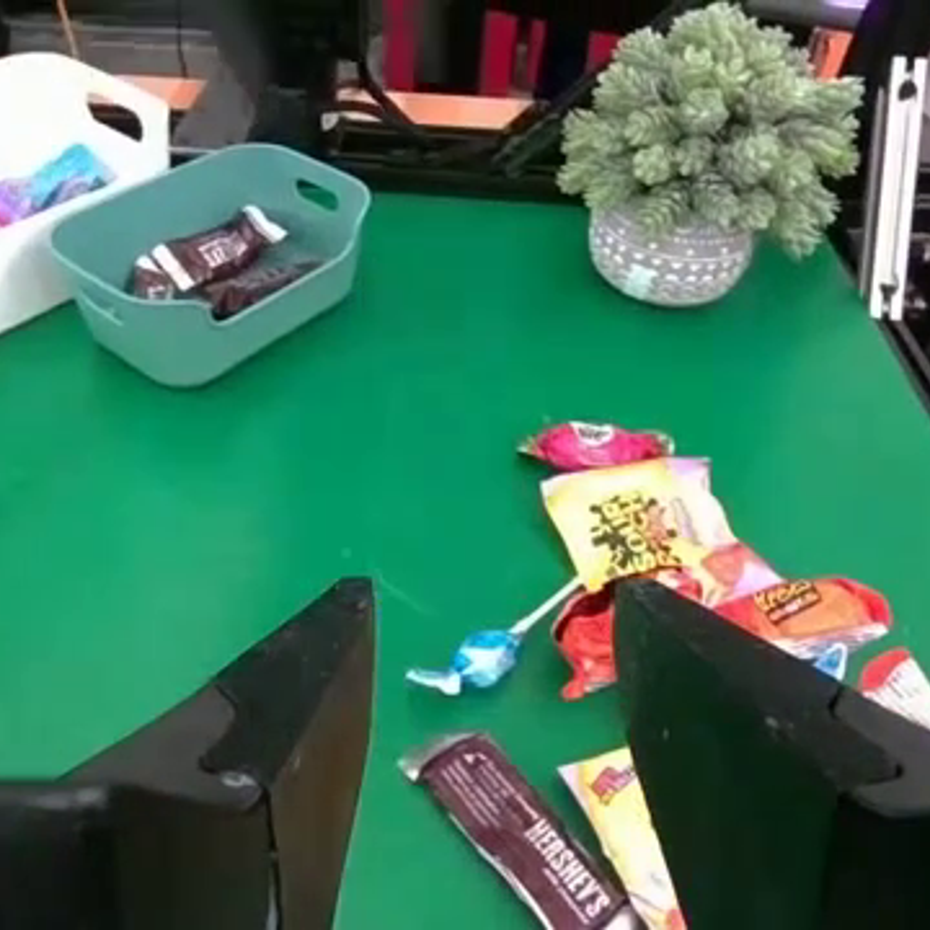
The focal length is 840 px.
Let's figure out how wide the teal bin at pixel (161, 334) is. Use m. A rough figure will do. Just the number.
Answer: 0.16
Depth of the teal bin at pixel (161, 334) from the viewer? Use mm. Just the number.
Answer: 383
